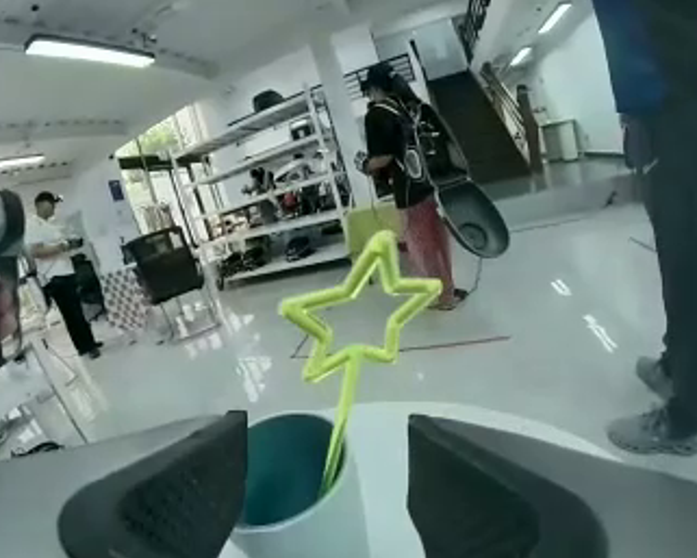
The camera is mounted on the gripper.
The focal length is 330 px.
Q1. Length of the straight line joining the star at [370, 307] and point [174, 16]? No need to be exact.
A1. Looks like 3.2 m.

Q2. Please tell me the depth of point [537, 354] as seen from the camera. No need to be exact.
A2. 1.4 m, roughly.

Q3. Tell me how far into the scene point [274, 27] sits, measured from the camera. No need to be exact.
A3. Close to 3.1 m.

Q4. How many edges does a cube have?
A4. A cube has twelve edges.

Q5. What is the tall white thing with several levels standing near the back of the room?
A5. A shelving unit

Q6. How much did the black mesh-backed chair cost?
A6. The photo can't tell me what the chair cost.

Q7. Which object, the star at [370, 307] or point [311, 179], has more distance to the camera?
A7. It would be point [311, 179].

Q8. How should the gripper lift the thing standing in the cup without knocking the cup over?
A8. Grip it gently by its thin stem and lift it straight up until it clears the rim.

